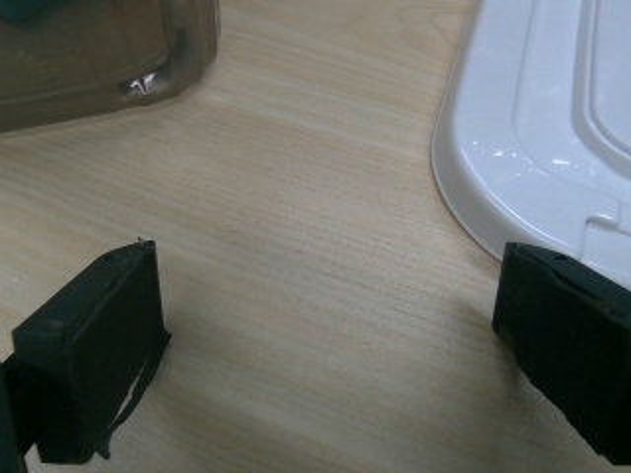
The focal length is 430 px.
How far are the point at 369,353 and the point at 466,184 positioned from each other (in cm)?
5.1

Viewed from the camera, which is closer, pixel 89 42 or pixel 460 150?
pixel 460 150

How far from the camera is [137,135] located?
0.427ft

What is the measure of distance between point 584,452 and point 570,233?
48 mm

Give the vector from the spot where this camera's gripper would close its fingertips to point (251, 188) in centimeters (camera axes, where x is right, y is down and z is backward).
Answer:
(-2.1, -2.0, -1.0)

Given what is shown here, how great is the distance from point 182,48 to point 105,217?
0.069 m

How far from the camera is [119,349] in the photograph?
0.228 feet

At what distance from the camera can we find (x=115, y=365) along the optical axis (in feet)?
0.223

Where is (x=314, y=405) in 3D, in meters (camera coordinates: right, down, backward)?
(0.000, 0.038, -0.096)

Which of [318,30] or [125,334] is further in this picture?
[318,30]

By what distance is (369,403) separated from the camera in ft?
0.317

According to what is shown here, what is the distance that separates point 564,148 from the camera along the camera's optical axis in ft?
0.403

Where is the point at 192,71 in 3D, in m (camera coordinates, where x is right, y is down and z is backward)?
(-0.042, -0.056, -0.142)

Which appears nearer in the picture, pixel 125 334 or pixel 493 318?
pixel 125 334

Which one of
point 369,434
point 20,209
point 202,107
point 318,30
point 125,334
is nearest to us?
point 125,334

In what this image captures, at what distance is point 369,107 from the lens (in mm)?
139

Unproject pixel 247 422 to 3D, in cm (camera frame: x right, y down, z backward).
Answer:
(-1.5, 4.1, -9.3)

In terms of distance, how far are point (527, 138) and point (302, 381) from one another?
8.9 cm

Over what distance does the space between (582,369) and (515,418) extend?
3.5 cm

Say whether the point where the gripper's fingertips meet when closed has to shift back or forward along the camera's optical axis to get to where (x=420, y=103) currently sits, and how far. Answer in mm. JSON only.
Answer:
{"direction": "forward", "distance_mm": 29}

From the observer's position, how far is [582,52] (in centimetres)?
14.2

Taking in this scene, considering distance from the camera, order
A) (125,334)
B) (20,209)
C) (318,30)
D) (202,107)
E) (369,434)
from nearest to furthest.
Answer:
(125,334)
(369,434)
(20,209)
(202,107)
(318,30)

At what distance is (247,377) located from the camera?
0.098 m

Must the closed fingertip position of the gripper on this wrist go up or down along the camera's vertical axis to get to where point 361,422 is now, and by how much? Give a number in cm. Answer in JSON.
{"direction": "down", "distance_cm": 3.4}

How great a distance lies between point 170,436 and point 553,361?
7.7 cm

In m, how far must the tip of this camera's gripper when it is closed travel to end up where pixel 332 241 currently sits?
0.006

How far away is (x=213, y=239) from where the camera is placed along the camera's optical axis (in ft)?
0.374
